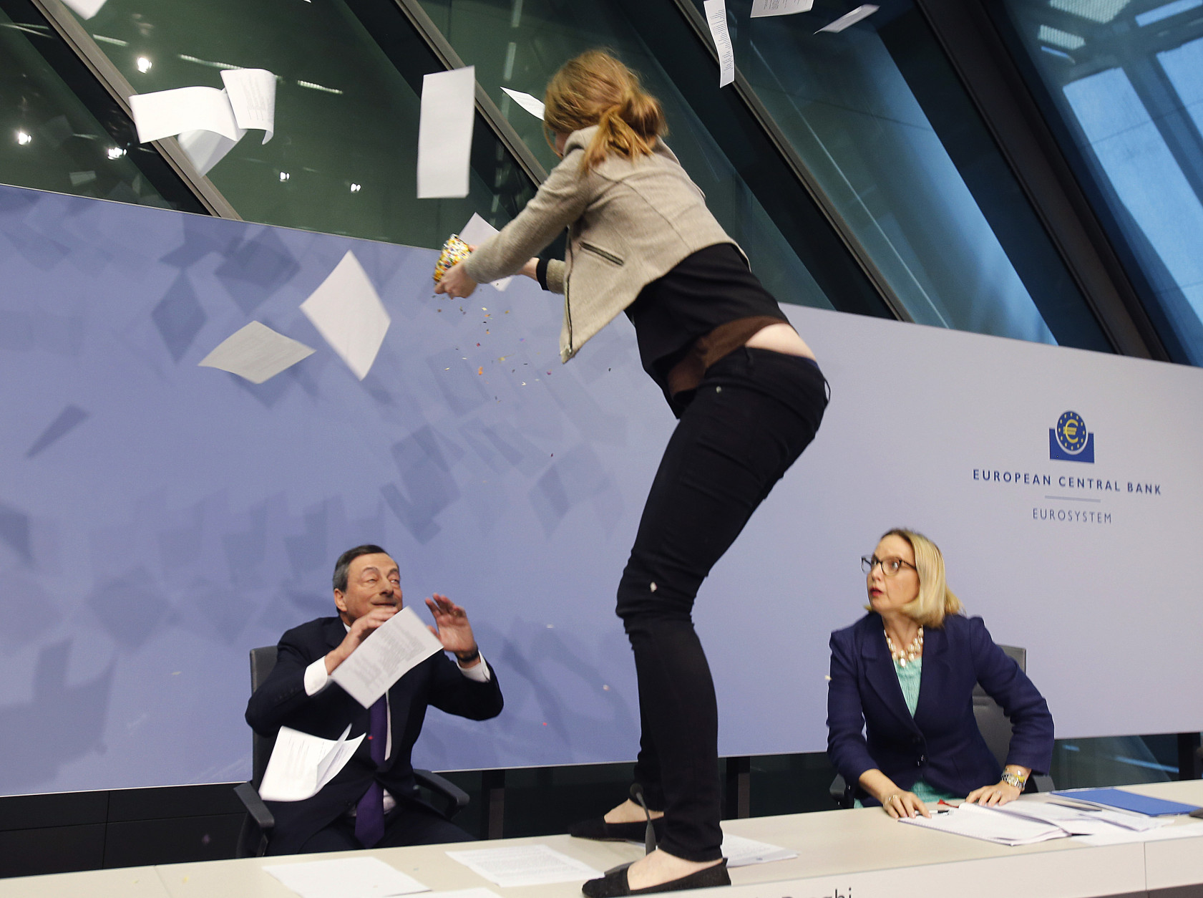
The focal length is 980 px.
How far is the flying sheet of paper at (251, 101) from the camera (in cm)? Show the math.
Opposite edges: (264, 69), (264, 143)
Physical span ≈ 24.6 cm
Apparent span = 143 − 69 = 74 px
Depth = focal length × physical span ÷ apparent span = 980 × 24.6 ÷ 74 = 325.8 cm
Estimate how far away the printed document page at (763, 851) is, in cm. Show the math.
Opposite edges: (722, 838), (796, 857)
Physical span ≈ 11.4 cm
Apparent span = √((796 − 722)² + (857 − 838)²) = 76 px
Depth = focal length × physical span ÷ apparent span = 980 × 11.4 ÷ 76 = 147.0 cm
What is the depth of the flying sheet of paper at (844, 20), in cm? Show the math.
Opposite edges: (826, 31), (875, 5)
Physical span ≈ 27.6 cm
Apparent span = √((875 − 826)² + (31 − 5)²) = 55 px
Depth = focal length × physical span ÷ apparent span = 980 × 27.6 ÷ 55 = 491.8 cm
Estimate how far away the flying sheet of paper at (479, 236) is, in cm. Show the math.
Opposite edges: (469, 220), (510, 281)
Physical span ≈ 15.8 cm
Apparent span = √((510 − 469)² + (281 − 220)²) = 73 px
Depth = focal length × physical span ÷ apparent span = 980 × 15.8 ÷ 73 = 212.1 cm
